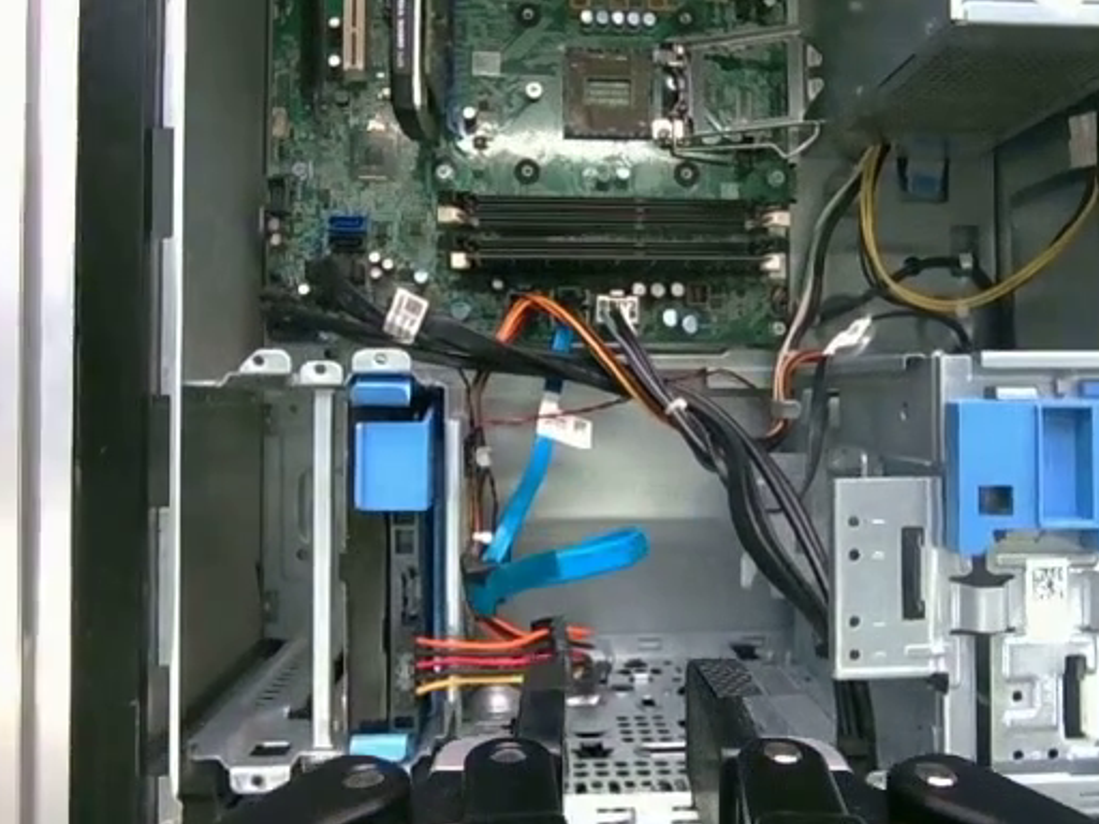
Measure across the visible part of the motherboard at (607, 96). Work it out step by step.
Physical size ≈ 24.5 cm
Edges: (271, 96), (806, 96)
Size in the image = 806 - 271 = 535 px
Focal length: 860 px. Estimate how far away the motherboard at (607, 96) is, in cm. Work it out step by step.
Depth = focal length · physical size / size in the image = 860 · 24.5 / 535 = 39.4 cm
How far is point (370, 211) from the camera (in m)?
0.394
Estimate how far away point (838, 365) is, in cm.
33.0
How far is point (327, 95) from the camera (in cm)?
39.3
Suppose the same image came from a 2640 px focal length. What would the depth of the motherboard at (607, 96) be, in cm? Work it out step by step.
Depth = focal length · physical size / size in the image = 2640 · 24.5 / 535 = 120.9 cm
